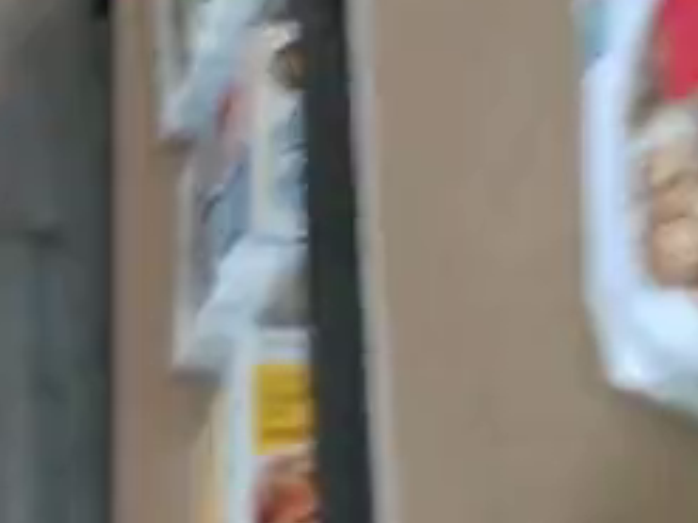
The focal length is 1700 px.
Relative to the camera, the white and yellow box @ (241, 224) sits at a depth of 87.1 centimetres.
